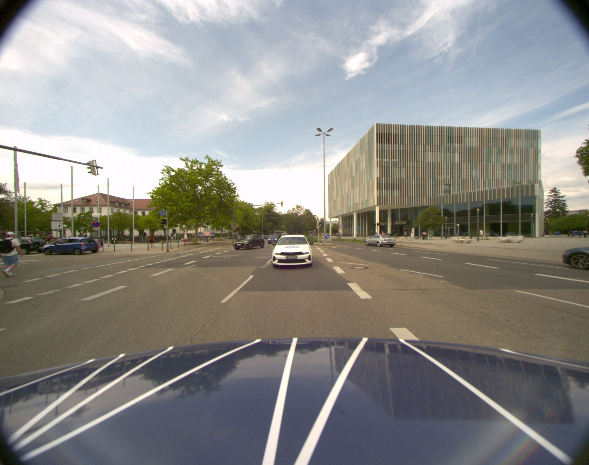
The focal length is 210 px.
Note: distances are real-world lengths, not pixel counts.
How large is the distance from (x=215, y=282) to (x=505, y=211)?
56.9 metres

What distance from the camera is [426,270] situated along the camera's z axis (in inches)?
344

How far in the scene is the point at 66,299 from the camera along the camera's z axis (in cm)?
586

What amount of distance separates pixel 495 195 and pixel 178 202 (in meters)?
58.3

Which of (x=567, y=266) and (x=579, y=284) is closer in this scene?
(x=579, y=284)

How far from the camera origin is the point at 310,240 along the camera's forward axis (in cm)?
3299

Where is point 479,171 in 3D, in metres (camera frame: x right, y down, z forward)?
(46.86, -16.11, 52.60)

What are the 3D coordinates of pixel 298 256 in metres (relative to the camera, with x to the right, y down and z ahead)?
(0.11, 1.01, 9.62)

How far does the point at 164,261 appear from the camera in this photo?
13.1 m

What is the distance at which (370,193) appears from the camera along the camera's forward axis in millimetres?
53035

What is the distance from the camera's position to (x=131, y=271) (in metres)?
9.66

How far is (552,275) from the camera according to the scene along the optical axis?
25.6ft

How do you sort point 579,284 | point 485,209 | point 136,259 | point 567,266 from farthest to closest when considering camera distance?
point 485,209
point 136,259
point 567,266
point 579,284

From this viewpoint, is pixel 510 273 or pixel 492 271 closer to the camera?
pixel 510 273

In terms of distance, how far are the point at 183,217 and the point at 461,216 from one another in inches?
2194

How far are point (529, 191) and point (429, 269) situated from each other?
49.4m

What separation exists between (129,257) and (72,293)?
11.6m

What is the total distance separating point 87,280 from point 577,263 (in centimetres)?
2326

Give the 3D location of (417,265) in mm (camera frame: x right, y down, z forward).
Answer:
(5948, 1495, 10071)

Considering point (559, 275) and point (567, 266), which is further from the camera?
point (567, 266)

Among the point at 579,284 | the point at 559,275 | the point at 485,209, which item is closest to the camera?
the point at 579,284

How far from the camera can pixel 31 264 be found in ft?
41.6

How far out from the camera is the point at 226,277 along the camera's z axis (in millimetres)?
8061
